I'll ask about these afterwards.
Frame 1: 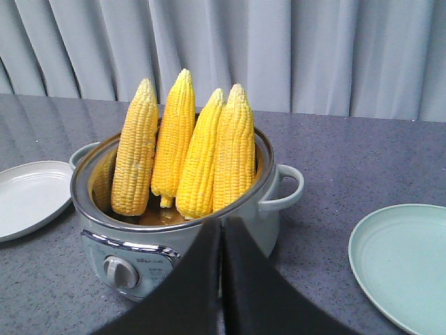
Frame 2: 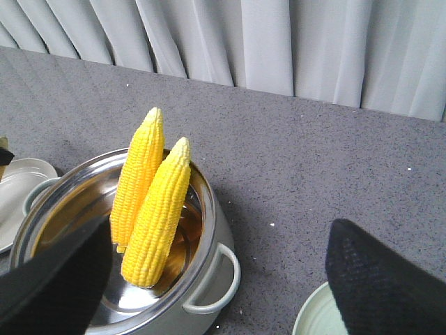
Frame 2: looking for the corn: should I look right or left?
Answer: left
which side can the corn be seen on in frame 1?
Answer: left
